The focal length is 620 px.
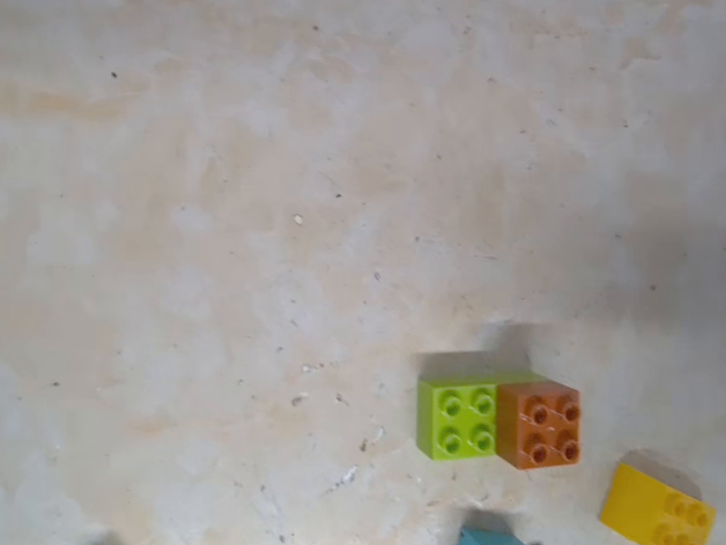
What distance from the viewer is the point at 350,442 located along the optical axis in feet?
0.973

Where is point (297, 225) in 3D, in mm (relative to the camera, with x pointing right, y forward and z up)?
(-30, 279, 20)

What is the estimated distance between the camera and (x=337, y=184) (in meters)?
0.284

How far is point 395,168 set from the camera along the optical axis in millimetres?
293

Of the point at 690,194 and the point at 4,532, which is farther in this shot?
the point at 690,194

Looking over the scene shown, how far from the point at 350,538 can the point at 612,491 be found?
142mm

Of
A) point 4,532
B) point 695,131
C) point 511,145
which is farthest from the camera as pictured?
point 695,131

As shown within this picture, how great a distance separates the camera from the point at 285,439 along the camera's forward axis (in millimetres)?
286

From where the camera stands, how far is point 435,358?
0.307 m

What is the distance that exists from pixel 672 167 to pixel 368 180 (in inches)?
6.88

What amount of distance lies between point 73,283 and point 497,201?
7.85 inches

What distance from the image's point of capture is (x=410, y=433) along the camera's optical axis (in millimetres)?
306

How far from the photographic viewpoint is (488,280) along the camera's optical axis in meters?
0.314

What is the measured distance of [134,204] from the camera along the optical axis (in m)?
0.255

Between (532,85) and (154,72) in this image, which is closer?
(154,72)

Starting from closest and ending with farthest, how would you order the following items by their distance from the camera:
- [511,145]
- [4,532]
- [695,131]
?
[4,532] < [511,145] < [695,131]

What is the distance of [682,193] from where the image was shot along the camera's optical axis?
0.350m

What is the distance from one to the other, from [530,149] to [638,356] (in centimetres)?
12.1

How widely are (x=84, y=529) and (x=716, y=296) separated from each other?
34.1 cm

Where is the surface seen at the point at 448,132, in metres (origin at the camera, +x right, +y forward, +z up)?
(0.041, 0.300, 0.064)

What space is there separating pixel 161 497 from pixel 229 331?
2.82 inches

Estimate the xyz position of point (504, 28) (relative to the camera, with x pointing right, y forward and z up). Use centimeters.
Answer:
(7.0, 30.6, 11.4)

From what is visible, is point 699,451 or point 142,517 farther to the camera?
point 699,451
